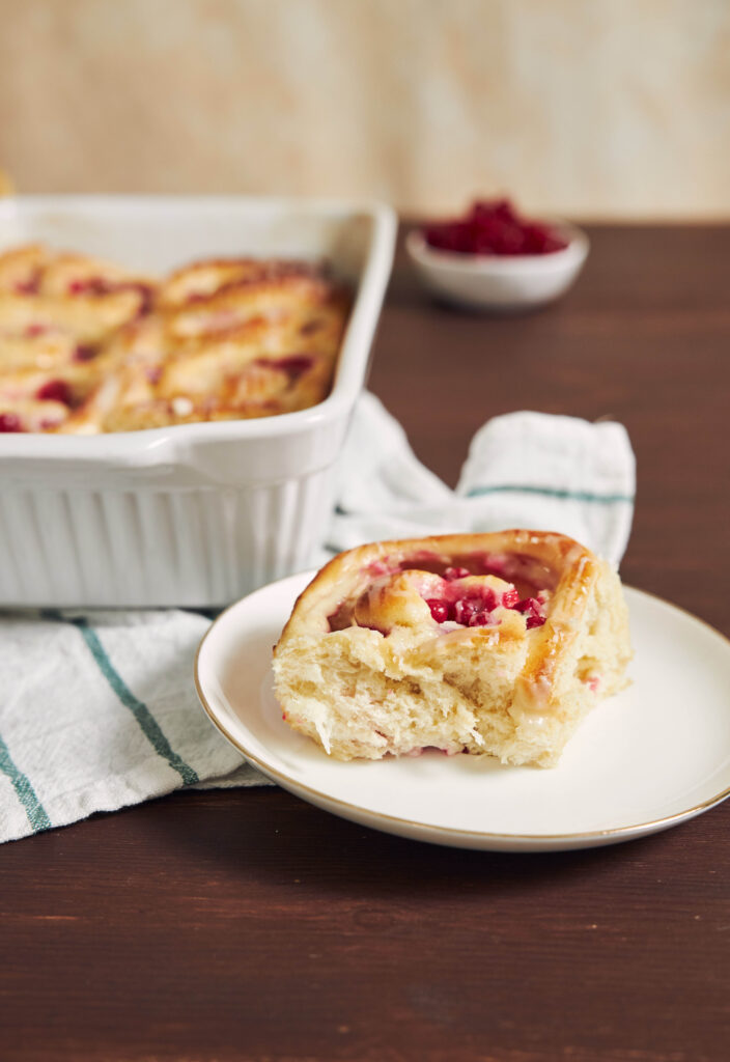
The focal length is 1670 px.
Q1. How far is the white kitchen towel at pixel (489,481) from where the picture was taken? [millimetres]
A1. Somewhere near 641 millimetres.

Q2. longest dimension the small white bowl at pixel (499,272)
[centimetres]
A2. Probably 8 centimetres.

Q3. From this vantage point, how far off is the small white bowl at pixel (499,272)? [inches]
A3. It's about 32 inches away.

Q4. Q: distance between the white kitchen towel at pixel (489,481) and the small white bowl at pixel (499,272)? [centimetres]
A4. roughly 19 centimetres

